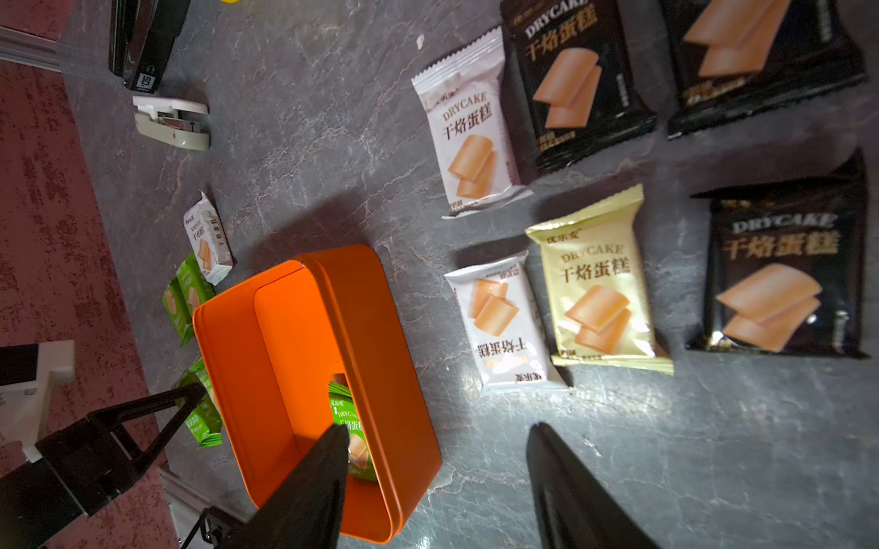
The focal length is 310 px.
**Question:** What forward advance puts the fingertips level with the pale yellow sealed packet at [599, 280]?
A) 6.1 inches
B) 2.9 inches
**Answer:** B

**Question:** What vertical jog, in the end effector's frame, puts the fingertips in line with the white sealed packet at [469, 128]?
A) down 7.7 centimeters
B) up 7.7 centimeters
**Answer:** B

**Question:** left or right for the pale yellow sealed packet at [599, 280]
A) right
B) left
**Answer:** A

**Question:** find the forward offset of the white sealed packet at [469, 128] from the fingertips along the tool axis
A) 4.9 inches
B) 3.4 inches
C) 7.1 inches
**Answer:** A

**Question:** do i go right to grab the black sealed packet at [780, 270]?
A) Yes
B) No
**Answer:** A

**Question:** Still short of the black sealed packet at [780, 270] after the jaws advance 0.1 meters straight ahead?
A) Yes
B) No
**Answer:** B

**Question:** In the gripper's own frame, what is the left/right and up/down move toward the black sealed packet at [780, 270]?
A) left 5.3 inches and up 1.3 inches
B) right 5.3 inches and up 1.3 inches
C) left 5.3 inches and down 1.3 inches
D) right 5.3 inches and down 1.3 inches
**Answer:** B

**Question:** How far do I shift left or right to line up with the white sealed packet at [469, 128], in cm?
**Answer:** right 1.8 centimeters

